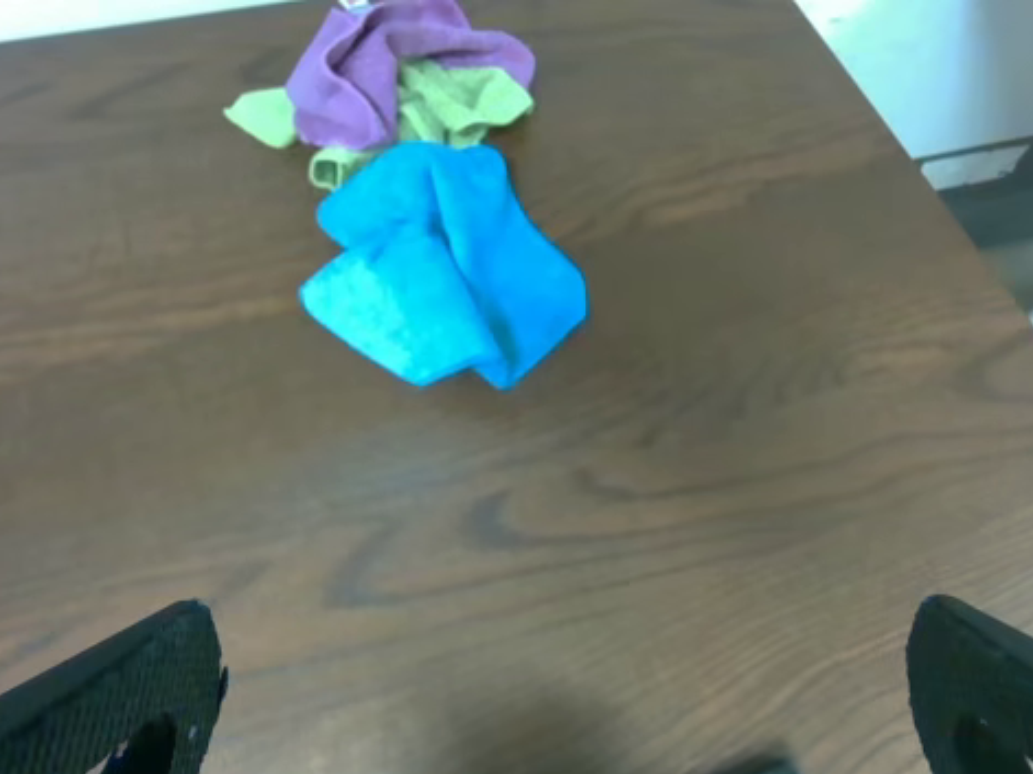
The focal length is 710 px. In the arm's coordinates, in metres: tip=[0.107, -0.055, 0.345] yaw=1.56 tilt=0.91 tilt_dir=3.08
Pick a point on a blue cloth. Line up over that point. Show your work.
Blue cloth: at (450, 288)
Spot straight below the gripper: (511, 737)
Gap right in the picture ~ -0.051 m
Gap up in the picture ~ 0.270 m
Picture right, in the arm's axes = (cos(yaw), sin(yaw)) = (cos(1.56), sin(1.56)) = (0.011, 1.000)
Picture up, in the arm's axes = (-sin(yaw), cos(yaw)) = (-1.000, 0.011)
Move = gap right * picture right + gap up * picture up = -0.051 * (0.011, 1.000) + 0.270 * (-1.000, 0.011) = (-0.271, -0.048) m
Goal = tip + move = (0.107, -0.055) + (-0.271, -0.048) = (-0.164, -0.103) m
Length of the move = sqrt((-0.271)**2 + (-0.048)**2) = 0.275 m
Lined up to begin with (within 0.02 m)? 0.275 >= 0.02, so no
